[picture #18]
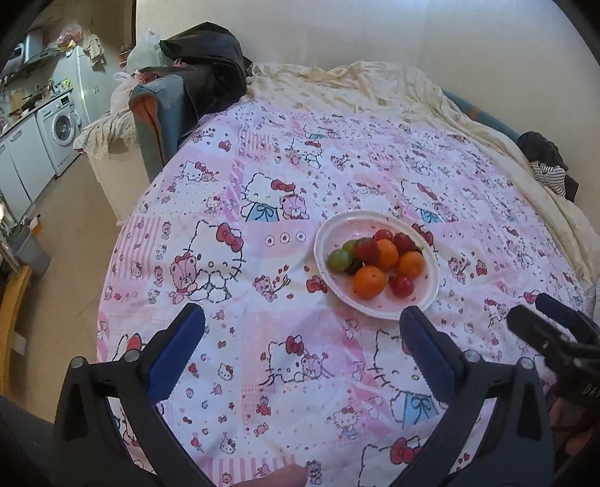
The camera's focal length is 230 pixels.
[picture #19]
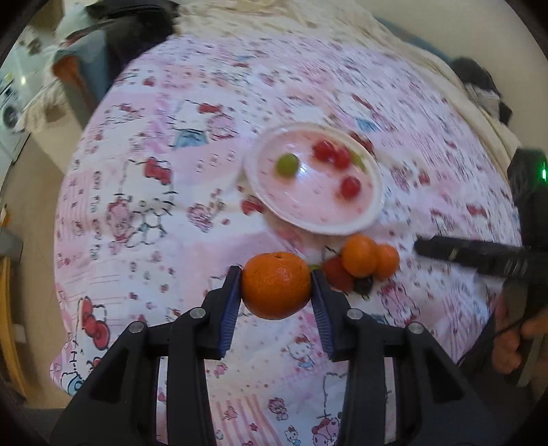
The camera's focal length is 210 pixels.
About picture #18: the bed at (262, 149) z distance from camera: 48 cm.
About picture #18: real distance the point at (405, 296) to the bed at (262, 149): 41 cm.
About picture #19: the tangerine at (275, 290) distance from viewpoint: 10 cm.
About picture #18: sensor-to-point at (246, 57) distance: 113 cm.
